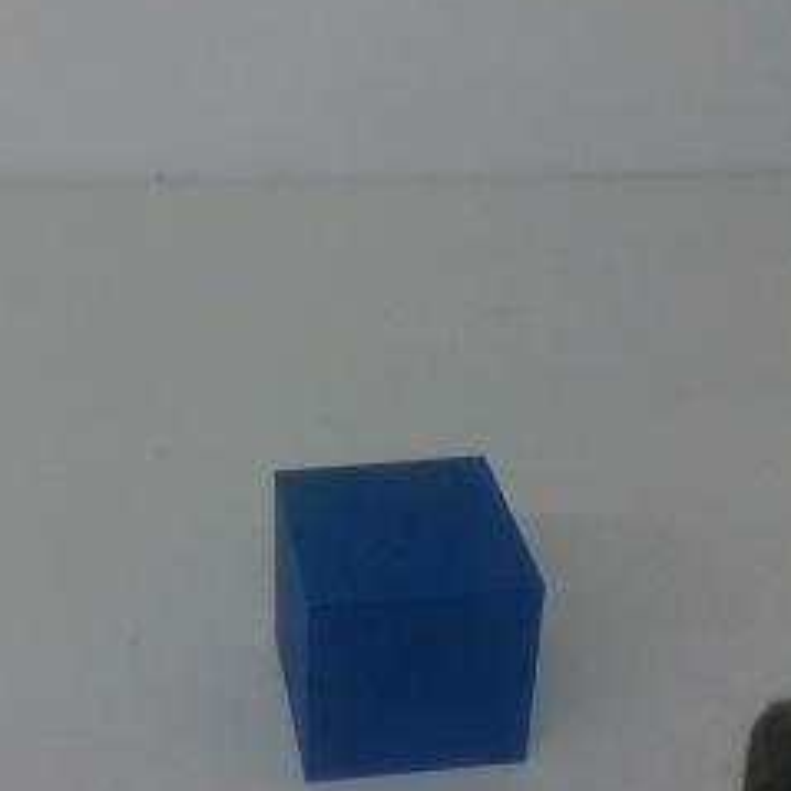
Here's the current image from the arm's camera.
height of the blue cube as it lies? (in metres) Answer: approx. 0.054 meters
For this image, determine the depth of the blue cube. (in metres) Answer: approx. 0.308 meters
